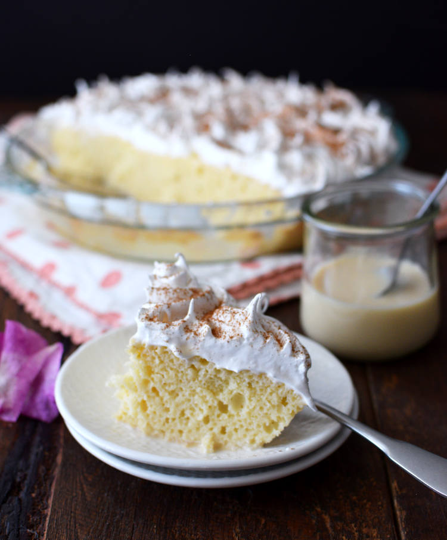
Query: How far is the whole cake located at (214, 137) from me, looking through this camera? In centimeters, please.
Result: 73.4 centimeters, roughly.
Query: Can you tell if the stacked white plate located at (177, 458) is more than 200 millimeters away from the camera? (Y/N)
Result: Y.
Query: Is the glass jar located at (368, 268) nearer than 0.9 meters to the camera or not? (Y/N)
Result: Y.
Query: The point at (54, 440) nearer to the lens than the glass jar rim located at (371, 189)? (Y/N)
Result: Y.
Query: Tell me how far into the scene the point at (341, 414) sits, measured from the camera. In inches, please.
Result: Its depth is about 17.9 inches.
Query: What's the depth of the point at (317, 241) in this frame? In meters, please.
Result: 0.568 meters or so.
